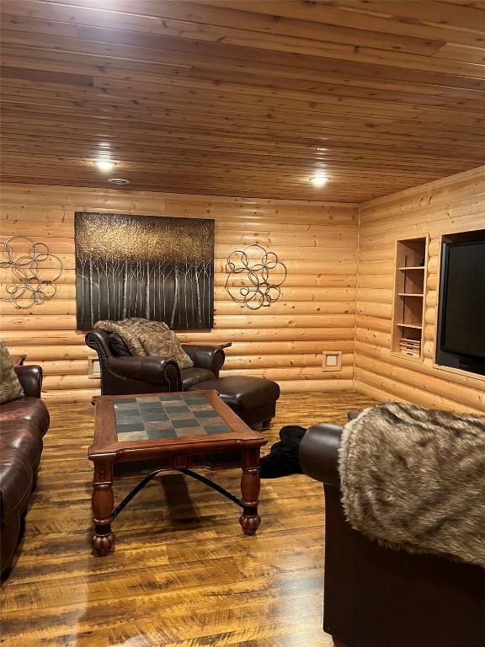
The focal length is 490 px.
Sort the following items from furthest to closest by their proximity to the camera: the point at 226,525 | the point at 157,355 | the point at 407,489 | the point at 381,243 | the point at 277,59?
the point at 381,243, the point at 157,355, the point at 226,525, the point at 277,59, the point at 407,489

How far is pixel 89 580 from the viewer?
2.18m

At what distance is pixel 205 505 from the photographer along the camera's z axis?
116 inches

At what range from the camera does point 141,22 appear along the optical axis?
6.29 ft

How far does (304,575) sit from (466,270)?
296 centimetres

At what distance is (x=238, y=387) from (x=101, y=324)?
1467 mm

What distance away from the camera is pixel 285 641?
183cm

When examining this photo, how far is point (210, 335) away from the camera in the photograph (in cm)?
579

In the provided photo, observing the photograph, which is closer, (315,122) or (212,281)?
(315,122)

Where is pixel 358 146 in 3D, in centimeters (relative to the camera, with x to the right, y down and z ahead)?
(84, -129, 359)

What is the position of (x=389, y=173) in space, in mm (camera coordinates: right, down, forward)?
(1323, -1354, 4434)

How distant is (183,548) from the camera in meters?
2.46

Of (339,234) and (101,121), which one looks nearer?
(101,121)

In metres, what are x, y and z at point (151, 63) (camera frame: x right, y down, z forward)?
(-0.42, -1.20, 2.28)

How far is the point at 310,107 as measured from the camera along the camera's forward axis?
9.21 ft

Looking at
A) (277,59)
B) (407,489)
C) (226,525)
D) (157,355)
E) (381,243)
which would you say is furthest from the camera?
(381,243)

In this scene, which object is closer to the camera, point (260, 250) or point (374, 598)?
point (374, 598)

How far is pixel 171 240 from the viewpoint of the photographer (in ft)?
18.2

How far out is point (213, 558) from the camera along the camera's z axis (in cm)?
238

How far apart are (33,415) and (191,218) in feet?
10.7

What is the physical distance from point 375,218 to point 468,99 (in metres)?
3.12

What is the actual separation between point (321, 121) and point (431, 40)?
3.53ft

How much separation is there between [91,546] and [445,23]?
2.79 meters
